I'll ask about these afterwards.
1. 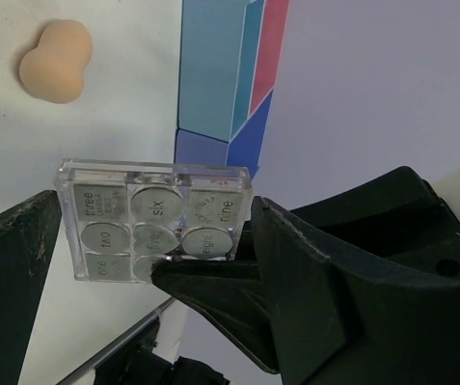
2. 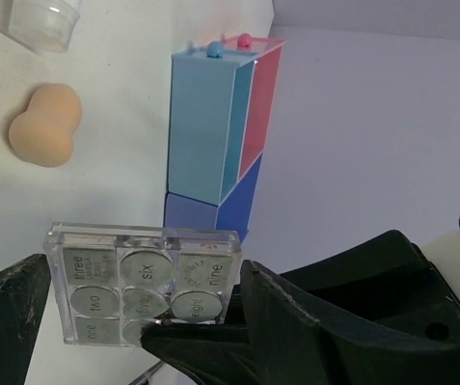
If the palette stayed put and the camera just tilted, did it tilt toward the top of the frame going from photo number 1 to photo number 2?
yes
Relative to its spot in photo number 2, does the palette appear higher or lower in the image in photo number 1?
higher
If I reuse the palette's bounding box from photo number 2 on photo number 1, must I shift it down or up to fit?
up
